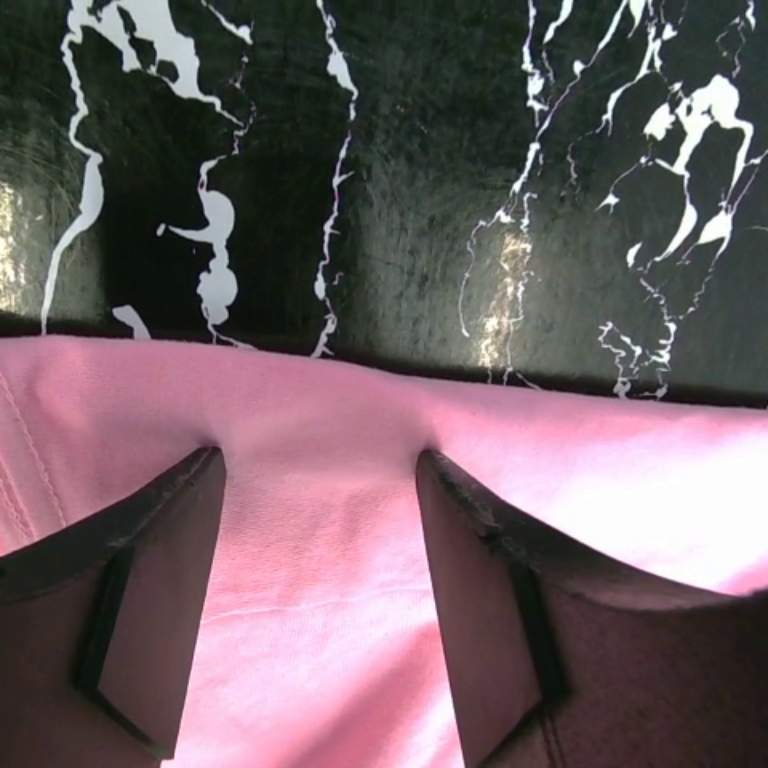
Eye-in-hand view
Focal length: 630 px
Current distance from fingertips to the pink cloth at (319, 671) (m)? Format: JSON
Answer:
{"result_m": 0.070}
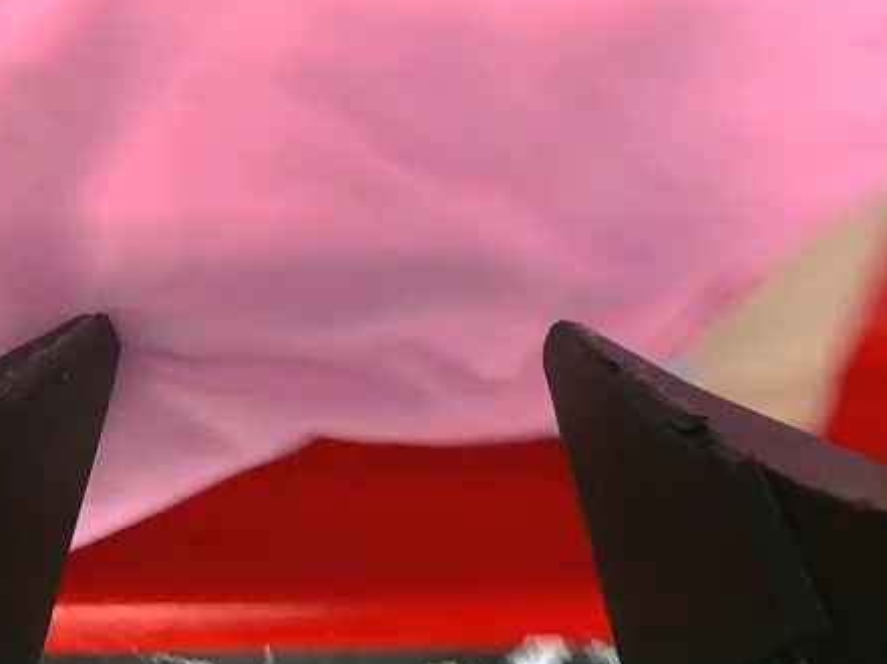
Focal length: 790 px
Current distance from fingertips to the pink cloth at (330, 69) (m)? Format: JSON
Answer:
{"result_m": 0.054}
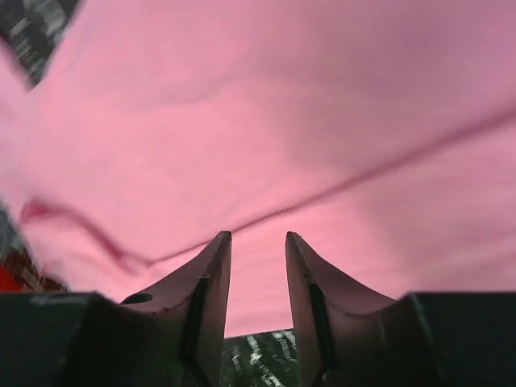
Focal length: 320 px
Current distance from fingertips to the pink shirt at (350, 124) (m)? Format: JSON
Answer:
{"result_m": 0.107}
